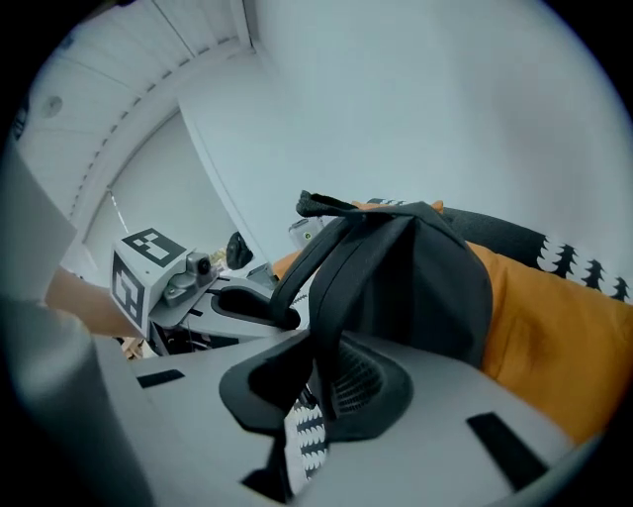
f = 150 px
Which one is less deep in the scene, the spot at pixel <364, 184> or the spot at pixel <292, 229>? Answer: the spot at pixel <364, 184>
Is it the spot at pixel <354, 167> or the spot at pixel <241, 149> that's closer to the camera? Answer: the spot at pixel <354, 167>
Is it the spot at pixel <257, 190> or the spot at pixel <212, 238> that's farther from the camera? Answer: the spot at pixel <212, 238>
